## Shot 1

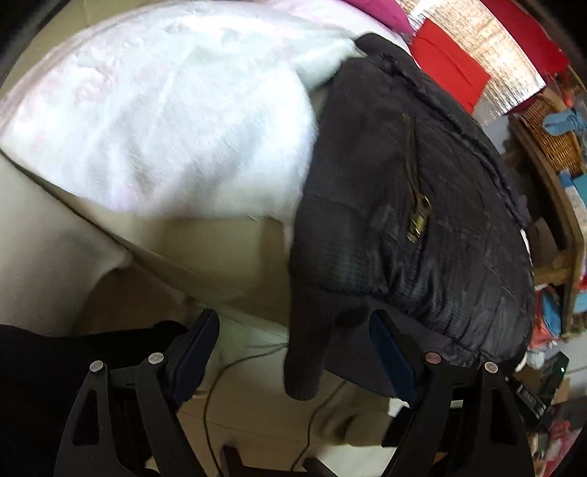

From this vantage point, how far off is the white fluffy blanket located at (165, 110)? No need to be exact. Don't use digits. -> Ten centimetres.
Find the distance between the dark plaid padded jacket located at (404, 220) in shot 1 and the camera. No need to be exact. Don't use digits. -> Thirteen centimetres.
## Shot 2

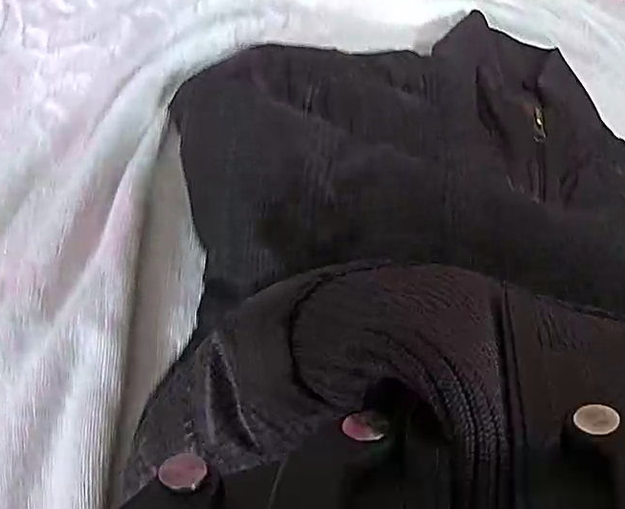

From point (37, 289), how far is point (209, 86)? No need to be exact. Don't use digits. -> Fourteen centimetres.
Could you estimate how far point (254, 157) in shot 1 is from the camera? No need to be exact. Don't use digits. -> Eleven centimetres.
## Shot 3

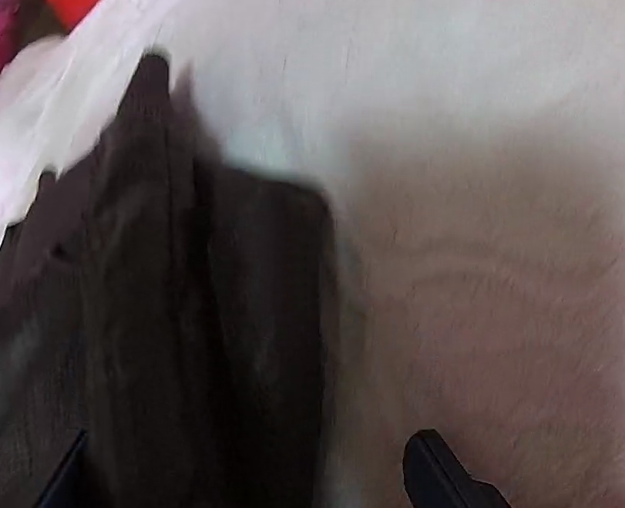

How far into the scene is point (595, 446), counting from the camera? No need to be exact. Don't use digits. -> Eight centimetres.
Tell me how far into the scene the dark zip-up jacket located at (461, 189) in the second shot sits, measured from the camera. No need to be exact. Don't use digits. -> Thirty-five centimetres.
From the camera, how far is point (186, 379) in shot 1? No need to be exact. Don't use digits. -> Seven centimetres.
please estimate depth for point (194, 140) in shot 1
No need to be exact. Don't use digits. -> Eleven centimetres.
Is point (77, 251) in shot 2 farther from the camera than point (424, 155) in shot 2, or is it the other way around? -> Point (424, 155) in shot 2.
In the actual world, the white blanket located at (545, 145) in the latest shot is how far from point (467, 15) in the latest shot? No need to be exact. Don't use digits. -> Six centimetres.
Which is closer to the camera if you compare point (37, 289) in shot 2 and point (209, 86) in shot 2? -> Point (37, 289) in shot 2.
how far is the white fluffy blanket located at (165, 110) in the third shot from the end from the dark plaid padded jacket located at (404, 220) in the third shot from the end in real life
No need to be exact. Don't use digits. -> Sixteen centimetres.
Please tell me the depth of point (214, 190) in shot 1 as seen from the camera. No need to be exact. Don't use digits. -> Eleven centimetres.
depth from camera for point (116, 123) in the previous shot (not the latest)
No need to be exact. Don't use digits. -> Thirty-one centimetres.
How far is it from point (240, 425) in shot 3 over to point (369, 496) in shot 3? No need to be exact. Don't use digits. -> Four centimetres.
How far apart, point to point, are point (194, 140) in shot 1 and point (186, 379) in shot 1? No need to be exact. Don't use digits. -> Twelve centimetres.
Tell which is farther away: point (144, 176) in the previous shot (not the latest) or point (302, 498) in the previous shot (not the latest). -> Point (144, 176) in the previous shot (not the latest).
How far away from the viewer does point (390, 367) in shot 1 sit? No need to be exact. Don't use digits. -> Eight centimetres.
